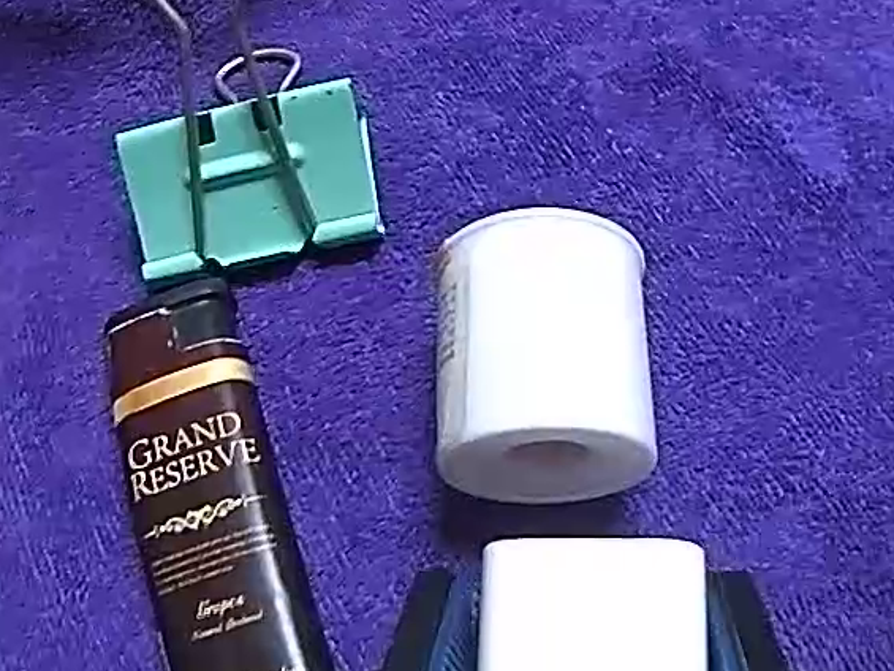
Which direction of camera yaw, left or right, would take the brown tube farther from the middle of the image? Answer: right
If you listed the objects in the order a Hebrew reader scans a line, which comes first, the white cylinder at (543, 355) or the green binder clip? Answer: the white cylinder
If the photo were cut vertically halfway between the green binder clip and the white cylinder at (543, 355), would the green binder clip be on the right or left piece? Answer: left
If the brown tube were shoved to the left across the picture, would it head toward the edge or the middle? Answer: the edge
